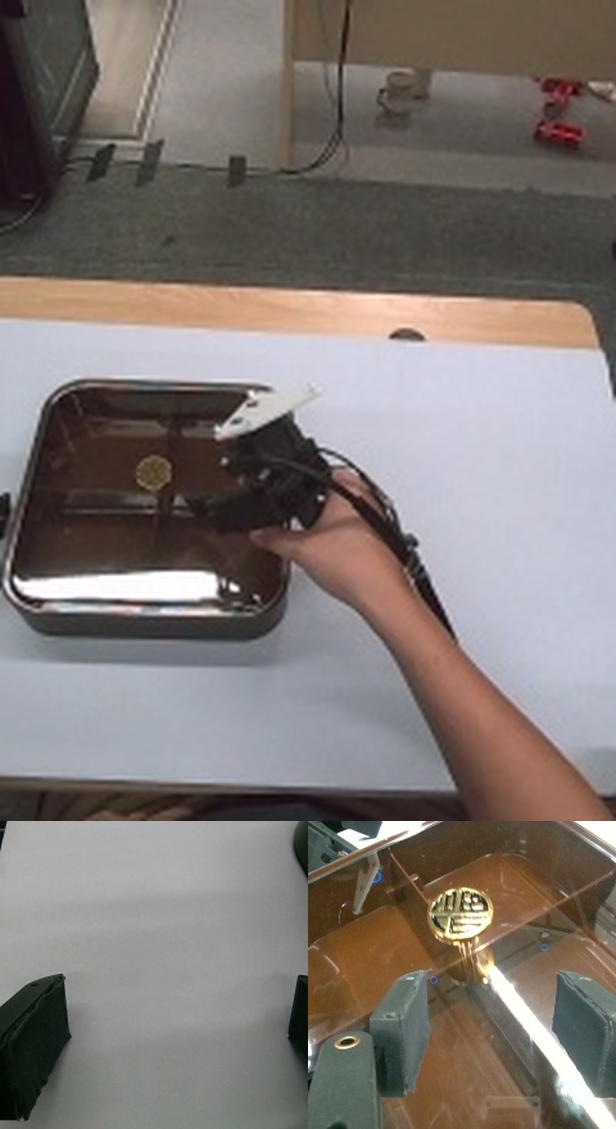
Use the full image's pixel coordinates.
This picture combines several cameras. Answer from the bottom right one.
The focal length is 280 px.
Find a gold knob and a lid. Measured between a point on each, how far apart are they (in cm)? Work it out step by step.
Gold knob: at (461, 915), depth ≈ 13.4 cm
Lid: at (358, 950), depth ≈ 24.0 cm
Gap in the image plane ≈ 9.2 cm
Depth gap = 24.0 - 13.4 = 10.6 cm
Total distance = √(gap in the image plane² + depth gap²) = √(9.2² + 10.6²) = 14.0 cm
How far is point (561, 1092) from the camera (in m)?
0.170
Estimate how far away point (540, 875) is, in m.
0.255
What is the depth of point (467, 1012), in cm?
20.3
